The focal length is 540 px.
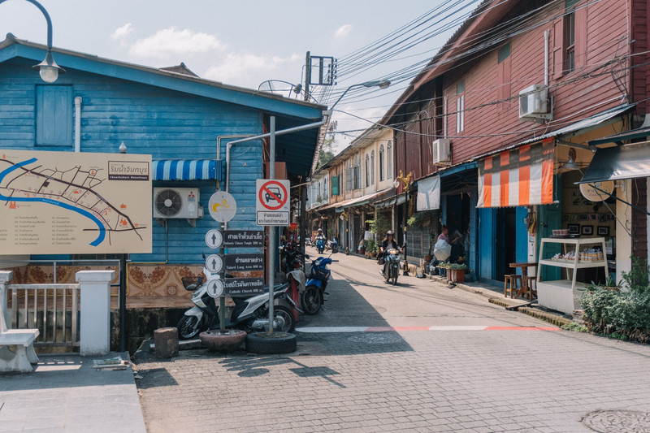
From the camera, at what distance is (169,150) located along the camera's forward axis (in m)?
11.3

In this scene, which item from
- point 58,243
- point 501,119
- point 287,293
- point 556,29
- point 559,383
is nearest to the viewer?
point 559,383

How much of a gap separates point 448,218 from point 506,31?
296 inches

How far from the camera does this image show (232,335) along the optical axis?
8016 millimetres

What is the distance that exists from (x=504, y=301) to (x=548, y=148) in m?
4.36

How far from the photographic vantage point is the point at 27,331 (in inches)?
263

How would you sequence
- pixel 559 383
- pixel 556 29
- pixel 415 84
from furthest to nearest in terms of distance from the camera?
pixel 415 84
pixel 556 29
pixel 559 383

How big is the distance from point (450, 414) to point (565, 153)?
7.79 metres

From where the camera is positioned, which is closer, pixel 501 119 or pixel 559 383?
pixel 559 383

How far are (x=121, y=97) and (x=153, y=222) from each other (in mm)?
2719

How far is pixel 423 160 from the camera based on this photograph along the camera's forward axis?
73.7 ft

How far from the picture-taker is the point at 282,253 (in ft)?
54.3

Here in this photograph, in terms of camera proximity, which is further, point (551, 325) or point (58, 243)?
point (551, 325)

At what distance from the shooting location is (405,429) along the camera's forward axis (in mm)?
4957

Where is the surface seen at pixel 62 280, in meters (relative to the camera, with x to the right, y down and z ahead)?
(-5.44, 1.33, 11.16)

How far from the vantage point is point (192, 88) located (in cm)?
1095

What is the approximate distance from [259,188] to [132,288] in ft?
15.4

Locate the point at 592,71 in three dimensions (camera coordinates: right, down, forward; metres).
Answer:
(5.42, -2.93, 10.87)

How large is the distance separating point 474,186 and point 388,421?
521 inches

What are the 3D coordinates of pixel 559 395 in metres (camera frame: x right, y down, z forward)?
(2.60, 1.99, 5.96)

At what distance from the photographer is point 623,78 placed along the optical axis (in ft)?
32.5

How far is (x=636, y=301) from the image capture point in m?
8.71

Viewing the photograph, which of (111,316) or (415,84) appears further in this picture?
(415,84)
